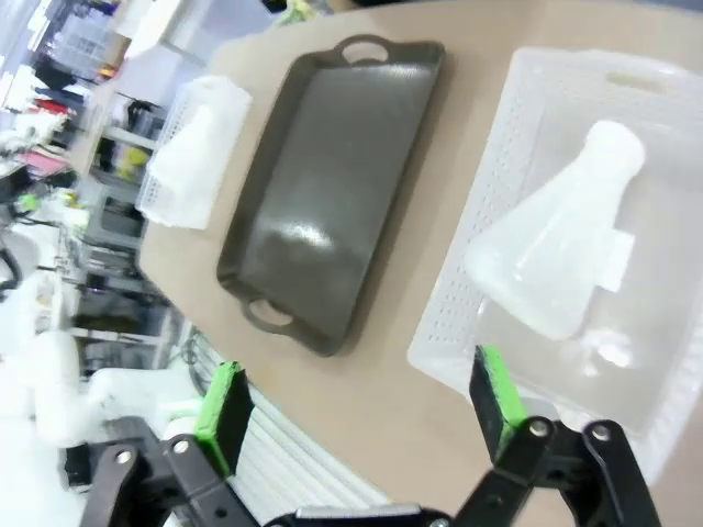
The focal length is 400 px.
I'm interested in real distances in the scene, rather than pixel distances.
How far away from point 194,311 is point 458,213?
0.514 meters

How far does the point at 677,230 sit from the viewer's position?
255mm

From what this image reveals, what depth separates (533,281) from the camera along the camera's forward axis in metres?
0.257

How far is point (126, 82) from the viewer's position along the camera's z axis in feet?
16.013

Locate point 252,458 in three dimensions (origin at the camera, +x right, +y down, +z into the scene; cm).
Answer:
(-21.0, 38.6, 75.7)

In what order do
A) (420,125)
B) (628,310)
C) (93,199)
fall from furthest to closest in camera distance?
(93,199)
(420,125)
(628,310)

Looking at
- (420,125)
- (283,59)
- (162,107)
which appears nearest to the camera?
(420,125)

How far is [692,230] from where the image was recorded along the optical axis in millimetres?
246

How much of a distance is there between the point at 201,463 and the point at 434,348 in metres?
0.268

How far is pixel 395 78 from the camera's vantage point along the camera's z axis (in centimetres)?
47.2

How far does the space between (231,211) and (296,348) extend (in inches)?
11.23

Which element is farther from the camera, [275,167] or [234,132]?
[234,132]

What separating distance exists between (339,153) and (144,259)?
0.636 meters

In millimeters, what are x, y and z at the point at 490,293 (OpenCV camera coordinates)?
(100, 14, 276)

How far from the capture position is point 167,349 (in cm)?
254.8

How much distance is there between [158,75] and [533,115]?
15.827ft

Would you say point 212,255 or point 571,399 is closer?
point 571,399

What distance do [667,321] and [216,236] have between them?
0.661m

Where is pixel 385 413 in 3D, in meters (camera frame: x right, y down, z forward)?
(0.035, 0.151, 0.414)

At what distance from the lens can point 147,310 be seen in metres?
2.851

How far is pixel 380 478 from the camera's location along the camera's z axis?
404 millimetres

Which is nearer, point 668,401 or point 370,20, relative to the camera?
point 668,401

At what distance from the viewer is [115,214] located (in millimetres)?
2559
